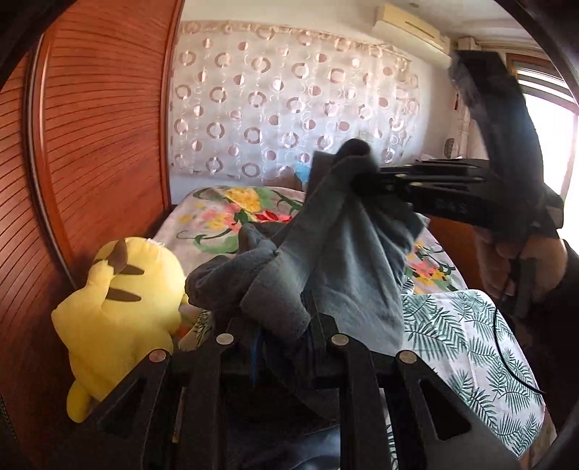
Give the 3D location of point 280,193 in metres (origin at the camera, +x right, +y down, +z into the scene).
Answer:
(-0.019, -0.287, 1.247)

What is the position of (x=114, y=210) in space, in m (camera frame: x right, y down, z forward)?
(-0.518, -0.102, 0.534)

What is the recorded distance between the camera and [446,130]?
5.418 ft

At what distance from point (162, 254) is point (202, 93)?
1.651 m

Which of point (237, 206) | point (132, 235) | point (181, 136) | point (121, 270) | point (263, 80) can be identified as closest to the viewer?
point (121, 270)

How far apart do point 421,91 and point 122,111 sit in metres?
2.306

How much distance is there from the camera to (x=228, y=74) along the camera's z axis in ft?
4.461

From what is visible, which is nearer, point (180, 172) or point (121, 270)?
point (121, 270)

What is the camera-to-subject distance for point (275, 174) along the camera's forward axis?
74.05 inches

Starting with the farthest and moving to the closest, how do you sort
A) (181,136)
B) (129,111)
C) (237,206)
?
1. (181,136)
2. (237,206)
3. (129,111)

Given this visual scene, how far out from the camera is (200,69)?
1.301 meters

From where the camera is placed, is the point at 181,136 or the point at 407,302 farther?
the point at 181,136

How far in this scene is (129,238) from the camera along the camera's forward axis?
396 millimetres

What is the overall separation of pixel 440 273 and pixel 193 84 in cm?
212.4

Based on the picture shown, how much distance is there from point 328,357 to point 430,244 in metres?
1.296

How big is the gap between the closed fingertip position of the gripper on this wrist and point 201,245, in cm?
62.5

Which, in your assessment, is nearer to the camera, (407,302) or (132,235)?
(407,302)

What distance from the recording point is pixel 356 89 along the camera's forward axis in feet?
4.863

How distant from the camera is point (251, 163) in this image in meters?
1.815

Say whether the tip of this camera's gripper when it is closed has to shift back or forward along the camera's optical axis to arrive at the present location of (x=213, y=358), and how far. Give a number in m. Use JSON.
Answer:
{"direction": "back", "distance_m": 0.066}

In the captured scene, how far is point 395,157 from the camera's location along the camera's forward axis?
1.822 metres

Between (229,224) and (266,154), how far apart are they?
114.7cm

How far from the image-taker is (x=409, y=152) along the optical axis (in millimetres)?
1800

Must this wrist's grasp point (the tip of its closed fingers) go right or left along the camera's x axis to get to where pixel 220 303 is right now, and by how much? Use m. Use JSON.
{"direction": "left", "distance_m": 0.032}

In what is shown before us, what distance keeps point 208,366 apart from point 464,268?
1.803 metres

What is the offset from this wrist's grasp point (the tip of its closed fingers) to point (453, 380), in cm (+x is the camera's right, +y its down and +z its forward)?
(26.0, 17.5, 9.0)

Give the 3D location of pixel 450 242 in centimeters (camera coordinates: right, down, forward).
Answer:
(130.8, -1.5, 141.2)
